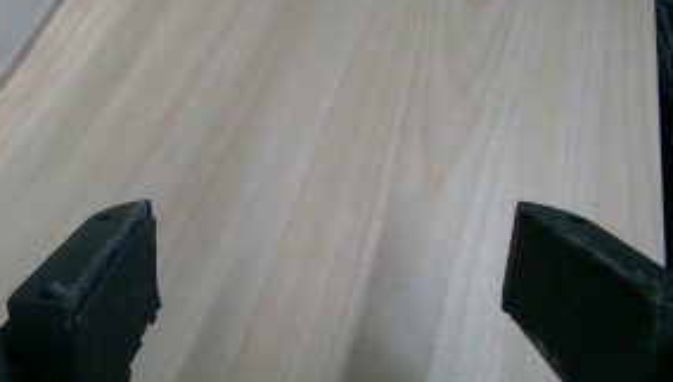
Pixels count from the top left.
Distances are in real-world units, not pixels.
need distance the spot at pixel (472, 58) to the spot at pixel (323, 276)
No need to be exact.
I get 0.10 metres.
Is the spot at pixel (323, 276) nearer the camera than the spot at pixel (636, 354), or is it the reverse?
The closer one is the spot at pixel (636, 354).
If I'm looking through this camera, how far away is the spot at pixel (411, 96)? No need to be exact.
0.17 metres from the camera.
